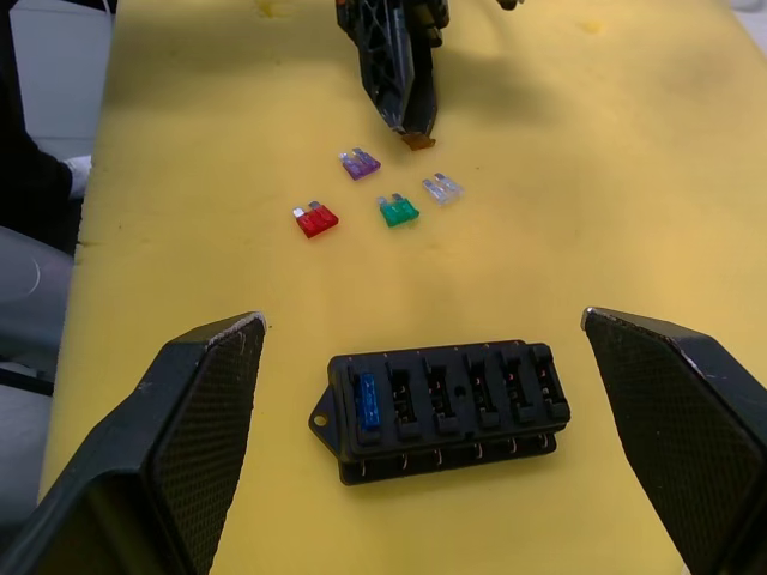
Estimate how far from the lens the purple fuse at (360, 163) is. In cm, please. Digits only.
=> 26.2
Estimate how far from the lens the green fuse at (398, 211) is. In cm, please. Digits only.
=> 24.8
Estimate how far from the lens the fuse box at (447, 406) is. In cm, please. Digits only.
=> 18.0
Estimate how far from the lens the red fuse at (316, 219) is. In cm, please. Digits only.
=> 23.5
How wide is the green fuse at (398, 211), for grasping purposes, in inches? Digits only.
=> 0.7
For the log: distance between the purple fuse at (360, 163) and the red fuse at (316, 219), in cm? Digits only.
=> 4.8
